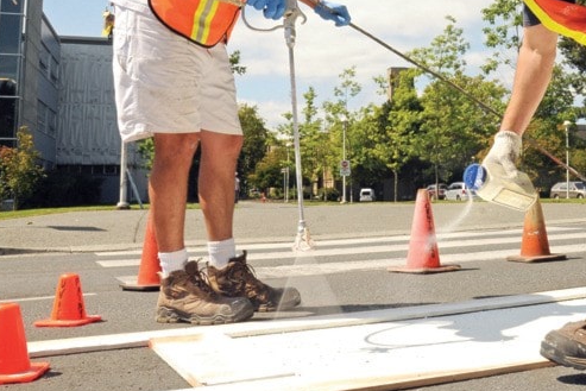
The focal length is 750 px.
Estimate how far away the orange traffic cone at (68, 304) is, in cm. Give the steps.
Opposite edges: (36, 321), (101, 321)
Real size ≈ 29.0 cm
Size in pixels = 101 − 36 = 65 px
Depth = focal length × real size / size in pixels = 750 × 29.0 / 65 = 334.6 cm
